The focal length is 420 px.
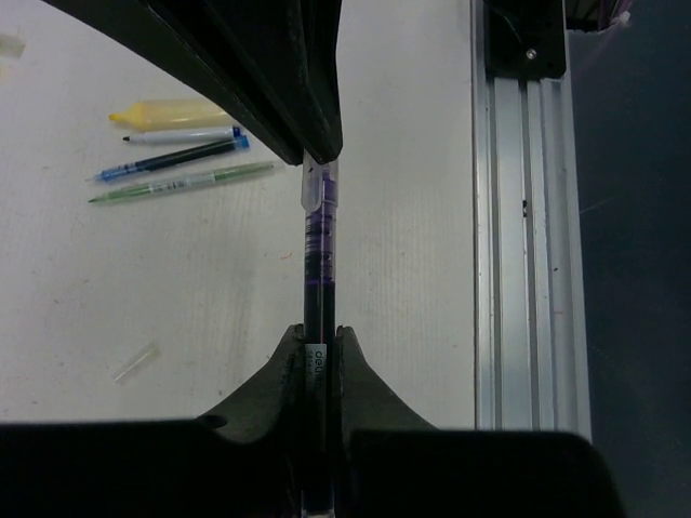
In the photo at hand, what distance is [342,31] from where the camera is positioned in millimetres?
363

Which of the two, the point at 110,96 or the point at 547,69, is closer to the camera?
the point at 110,96

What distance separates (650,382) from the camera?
0.33 m

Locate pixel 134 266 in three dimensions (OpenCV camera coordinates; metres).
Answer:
(-0.155, 0.006, 0.311)

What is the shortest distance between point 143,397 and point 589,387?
0.33 m

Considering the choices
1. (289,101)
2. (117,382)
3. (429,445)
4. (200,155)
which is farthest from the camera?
(200,155)

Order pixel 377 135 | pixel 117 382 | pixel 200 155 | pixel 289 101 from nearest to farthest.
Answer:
1. pixel 289 101
2. pixel 117 382
3. pixel 200 155
4. pixel 377 135

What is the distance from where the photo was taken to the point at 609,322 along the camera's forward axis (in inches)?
13.03

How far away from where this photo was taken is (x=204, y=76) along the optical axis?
91 millimetres

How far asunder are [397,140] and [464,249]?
0.10 m

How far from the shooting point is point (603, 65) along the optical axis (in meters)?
0.38

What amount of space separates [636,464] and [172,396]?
349 mm

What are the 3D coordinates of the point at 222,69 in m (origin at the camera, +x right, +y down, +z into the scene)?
(-0.026, -0.040, 0.090)

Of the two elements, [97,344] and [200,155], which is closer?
[97,344]

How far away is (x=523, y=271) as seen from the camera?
33.3 centimetres

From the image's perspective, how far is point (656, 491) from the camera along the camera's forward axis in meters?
0.31

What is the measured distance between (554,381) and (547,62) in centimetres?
26.9

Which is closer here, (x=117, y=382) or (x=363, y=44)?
(x=117, y=382)

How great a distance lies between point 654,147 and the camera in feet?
1.20

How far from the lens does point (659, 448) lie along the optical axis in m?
0.32

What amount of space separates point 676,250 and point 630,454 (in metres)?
0.17

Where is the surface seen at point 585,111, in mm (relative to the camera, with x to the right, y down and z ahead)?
(211, -129, 365)

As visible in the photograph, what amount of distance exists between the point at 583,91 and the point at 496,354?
0.809 feet
